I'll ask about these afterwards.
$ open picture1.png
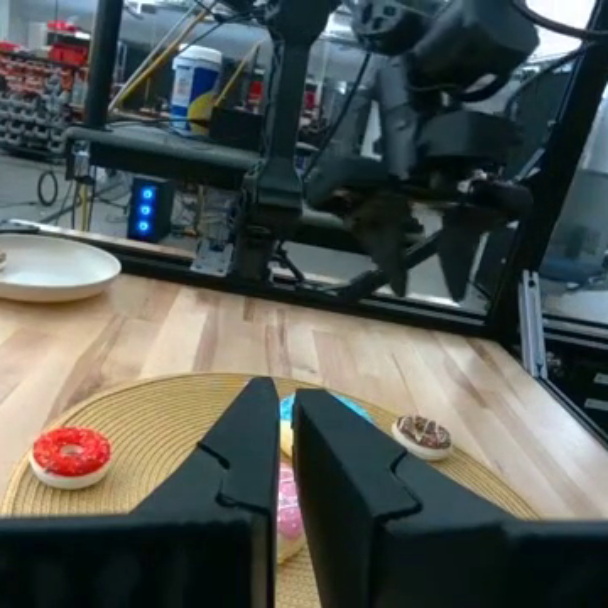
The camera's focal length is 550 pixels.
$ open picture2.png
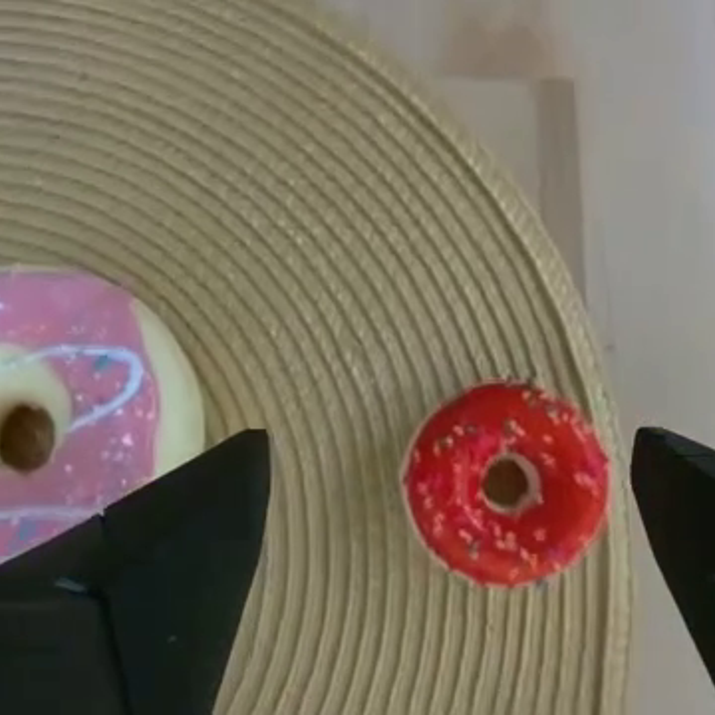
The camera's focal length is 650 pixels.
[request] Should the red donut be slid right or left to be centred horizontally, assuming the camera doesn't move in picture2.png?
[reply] left
